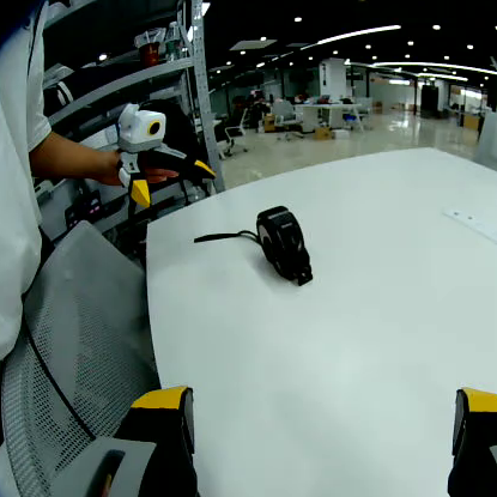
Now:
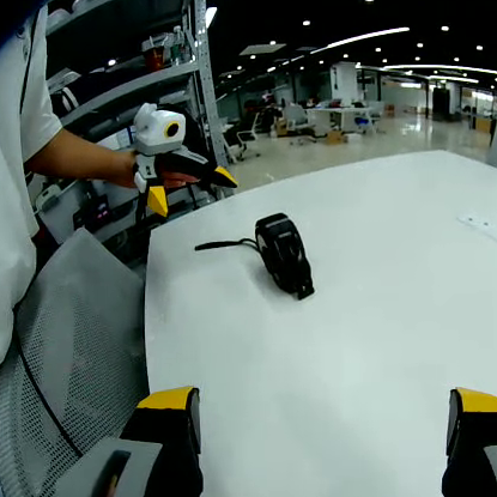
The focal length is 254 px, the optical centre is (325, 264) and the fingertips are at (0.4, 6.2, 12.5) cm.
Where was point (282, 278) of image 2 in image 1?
[282, 266]
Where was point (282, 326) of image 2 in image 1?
[281, 316]
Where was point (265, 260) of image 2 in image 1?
[265, 250]
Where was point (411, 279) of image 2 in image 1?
[403, 269]
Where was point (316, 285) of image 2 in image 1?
[314, 272]
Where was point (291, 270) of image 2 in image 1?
[291, 259]
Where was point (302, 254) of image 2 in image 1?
[302, 244]
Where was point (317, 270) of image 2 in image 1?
[315, 260]
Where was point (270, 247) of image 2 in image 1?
[272, 237]
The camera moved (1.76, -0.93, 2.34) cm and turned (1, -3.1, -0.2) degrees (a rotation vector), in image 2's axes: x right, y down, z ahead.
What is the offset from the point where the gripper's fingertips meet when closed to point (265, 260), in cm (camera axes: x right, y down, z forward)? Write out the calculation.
Same point in image 1: (265, 250)
Lens distortion: too large to triangulate
Estimated depth: about 36.3 cm
Right of the camera: about -8.8 cm
Down from the camera: about -0.6 cm
Offset = (right, down, depth) - fingertips = (-8.8, -0.6, 36.3) - (0.4, 6.2, 12.5) = (-9.2, -6.8, 23.8) cm
Would the fingertips close on that exact spot? no
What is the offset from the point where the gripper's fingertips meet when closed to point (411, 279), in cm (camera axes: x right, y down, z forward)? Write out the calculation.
Same point in image 1: (403, 269)
Lens distortion: small
Corrected for the turn = (403, 269) rotated by (-1, 3.1, 0.2) degrees = (418, 274)
Disparity in x = 418 - 411 = 7 px, too small to triangulate
Estimated depth: about 31.6 cm
Right of the camera: about 11.1 cm
Down from the camera: about 1.9 cm
Offset = (right, down, depth) - fingertips = (11.1, 1.9, 31.6) - (0.4, 6.2, 12.5) = (10.7, -4.3, 19.1) cm
Would the fingertips close on that exact spot? no
